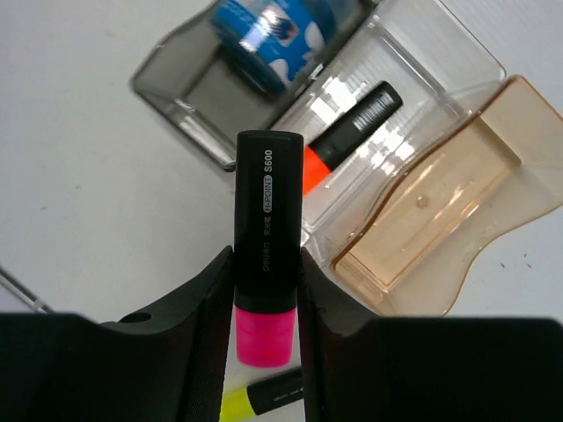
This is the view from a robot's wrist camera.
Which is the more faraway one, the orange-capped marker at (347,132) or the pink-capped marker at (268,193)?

Between the orange-capped marker at (347,132) and the pink-capped marker at (268,193), the more distant from the lens is the orange-capped marker.

